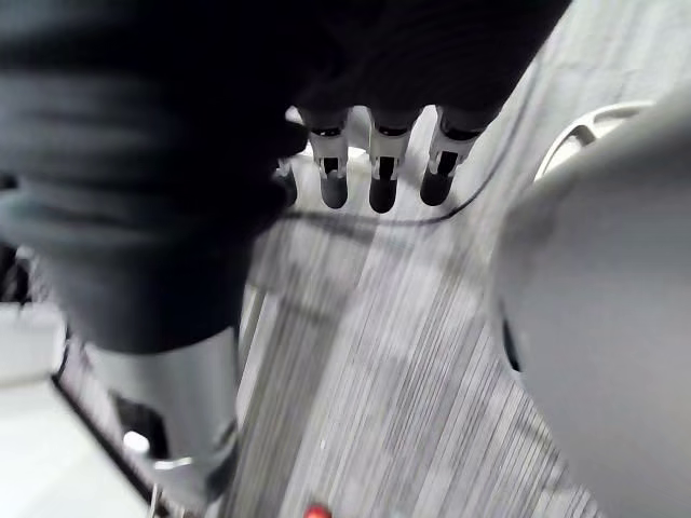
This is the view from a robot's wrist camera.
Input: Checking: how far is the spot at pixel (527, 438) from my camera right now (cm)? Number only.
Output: 53.5
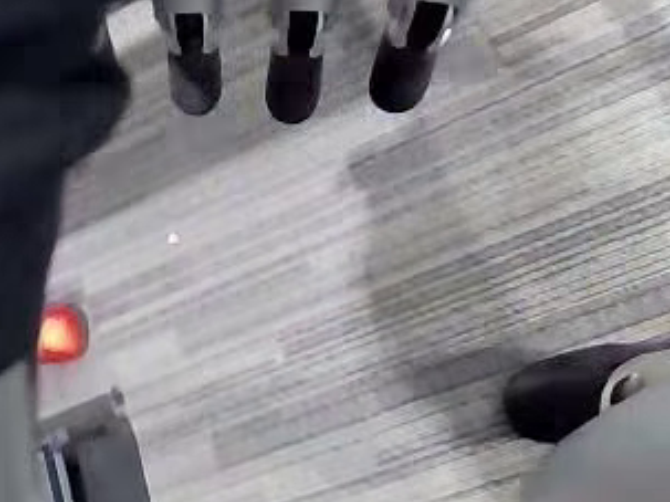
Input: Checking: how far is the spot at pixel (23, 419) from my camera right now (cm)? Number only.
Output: 6.9
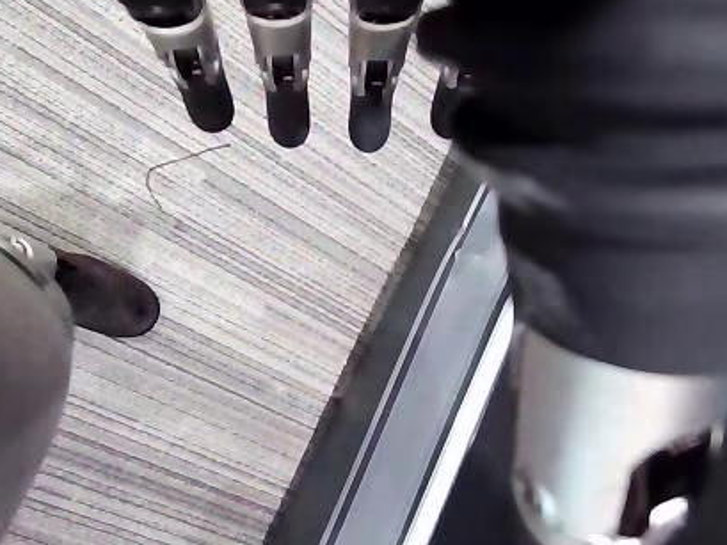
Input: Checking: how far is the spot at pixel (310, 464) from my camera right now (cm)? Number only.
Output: 62.1
